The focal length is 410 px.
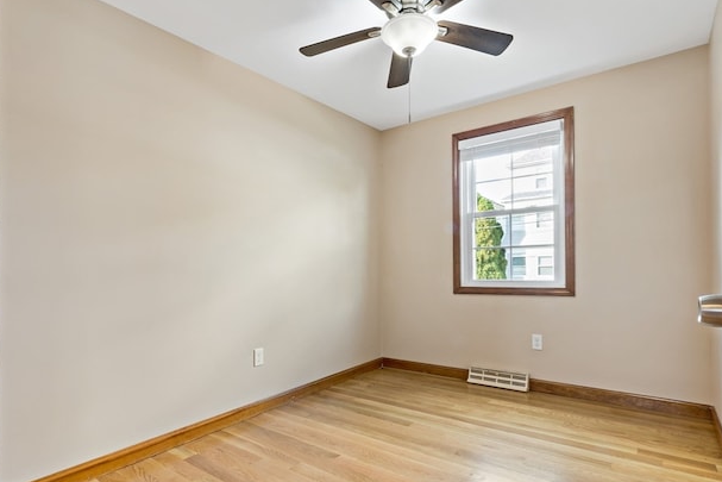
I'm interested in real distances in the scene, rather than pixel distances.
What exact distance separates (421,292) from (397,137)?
4.99 ft

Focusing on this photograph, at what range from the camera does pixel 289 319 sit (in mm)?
3092

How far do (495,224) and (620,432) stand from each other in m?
1.72

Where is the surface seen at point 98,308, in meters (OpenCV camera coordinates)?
(-1.29, 0.33, 2.04)

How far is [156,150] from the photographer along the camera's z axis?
7.59ft

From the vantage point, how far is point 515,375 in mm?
3242

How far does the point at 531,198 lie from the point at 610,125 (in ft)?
2.42

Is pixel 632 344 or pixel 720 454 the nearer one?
pixel 720 454

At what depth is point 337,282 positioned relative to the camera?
358 cm

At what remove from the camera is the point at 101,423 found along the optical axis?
203 cm

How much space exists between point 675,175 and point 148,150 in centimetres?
322

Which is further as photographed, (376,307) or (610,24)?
(376,307)

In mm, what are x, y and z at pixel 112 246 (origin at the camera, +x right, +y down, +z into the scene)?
(-1255, 30, 2105)

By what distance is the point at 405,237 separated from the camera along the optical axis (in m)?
3.98

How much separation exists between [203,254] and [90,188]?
70 cm

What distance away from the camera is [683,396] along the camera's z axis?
2624mm

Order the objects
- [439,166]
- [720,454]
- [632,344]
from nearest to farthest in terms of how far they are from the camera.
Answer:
[720,454] → [632,344] → [439,166]

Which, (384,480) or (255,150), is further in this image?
(255,150)

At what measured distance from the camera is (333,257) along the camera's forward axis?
355 centimetres

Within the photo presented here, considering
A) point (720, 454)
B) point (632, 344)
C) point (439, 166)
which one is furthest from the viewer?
point (439, 166)

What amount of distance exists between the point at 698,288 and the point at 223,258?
9.86 feet

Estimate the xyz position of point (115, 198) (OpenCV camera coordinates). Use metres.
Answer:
(-1.25, -0.22, 2.13)

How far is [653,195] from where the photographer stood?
9.00 feet
